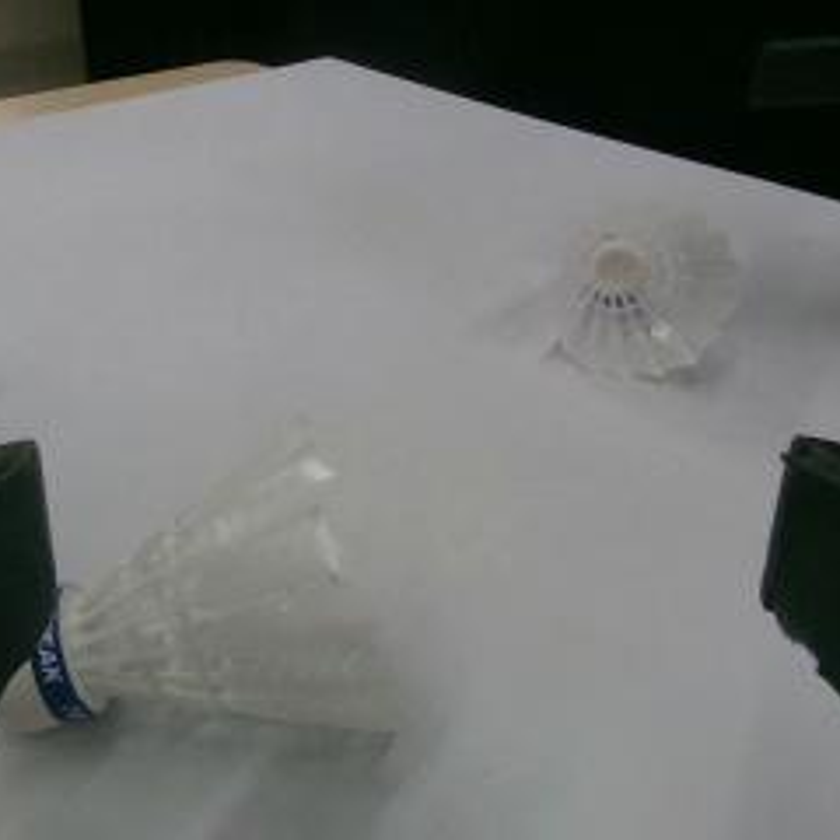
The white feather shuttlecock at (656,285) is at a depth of 28.6 cm.
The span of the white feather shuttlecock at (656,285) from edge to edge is 5.8 cm.
